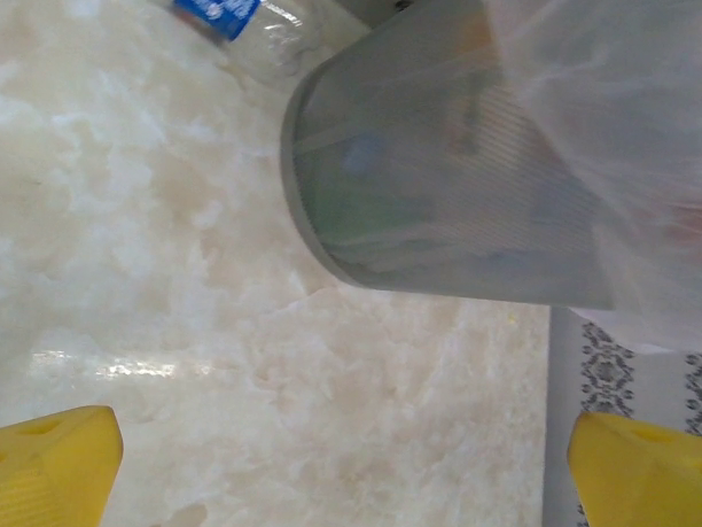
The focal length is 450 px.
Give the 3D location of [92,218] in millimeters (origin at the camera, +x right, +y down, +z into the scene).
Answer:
(-148, -26, 254)

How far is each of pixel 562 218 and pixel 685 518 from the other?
167mm

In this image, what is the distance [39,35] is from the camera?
239 mm

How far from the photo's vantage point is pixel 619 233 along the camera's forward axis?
18.5 centimetres

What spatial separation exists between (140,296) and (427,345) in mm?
303

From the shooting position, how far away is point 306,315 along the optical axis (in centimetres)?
36.5

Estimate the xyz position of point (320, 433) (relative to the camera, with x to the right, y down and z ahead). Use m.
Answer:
(-0.025, 0.140, 0.370)

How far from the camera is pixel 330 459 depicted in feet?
1.24

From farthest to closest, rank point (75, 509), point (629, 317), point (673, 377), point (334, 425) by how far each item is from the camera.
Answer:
point (673, 377)
point (334, 425)
point (629, 317)
point (75, 509)

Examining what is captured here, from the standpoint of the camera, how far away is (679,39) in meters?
0.15

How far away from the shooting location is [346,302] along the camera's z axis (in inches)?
15.67

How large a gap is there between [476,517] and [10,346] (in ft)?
1.73

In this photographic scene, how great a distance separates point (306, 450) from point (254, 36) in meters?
0.32

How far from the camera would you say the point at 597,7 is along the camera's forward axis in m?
0.16

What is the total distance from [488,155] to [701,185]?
92mm

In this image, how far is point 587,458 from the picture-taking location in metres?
0.09

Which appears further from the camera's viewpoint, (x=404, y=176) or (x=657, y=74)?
(x=404, y=176)

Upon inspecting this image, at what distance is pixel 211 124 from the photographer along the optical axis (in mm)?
310

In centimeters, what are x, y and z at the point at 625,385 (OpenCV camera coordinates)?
(40.8, 18.1, 67.1)

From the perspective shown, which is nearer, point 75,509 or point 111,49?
point 75,509

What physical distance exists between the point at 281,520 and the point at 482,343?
12.87 inches

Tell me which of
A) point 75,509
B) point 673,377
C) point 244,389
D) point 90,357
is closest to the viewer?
point 75,509

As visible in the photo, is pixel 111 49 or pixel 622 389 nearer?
pixel 111 49
